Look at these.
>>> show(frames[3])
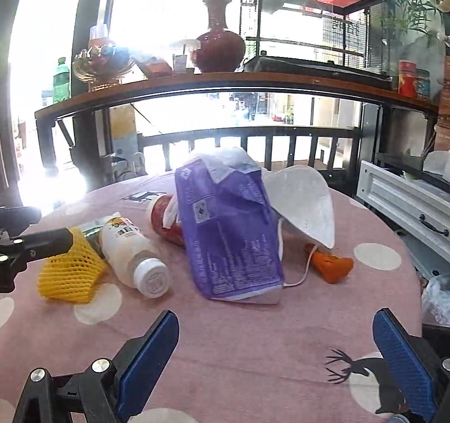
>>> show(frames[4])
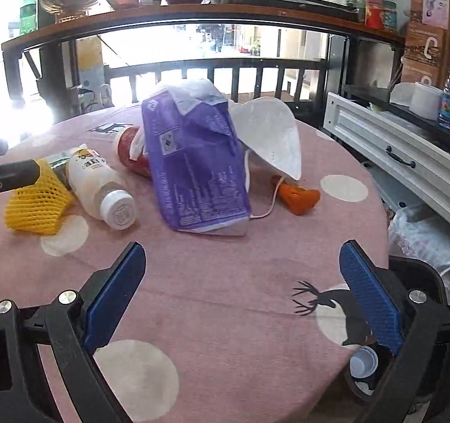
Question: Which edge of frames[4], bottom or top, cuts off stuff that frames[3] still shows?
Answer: top

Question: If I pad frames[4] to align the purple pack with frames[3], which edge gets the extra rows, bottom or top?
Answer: top

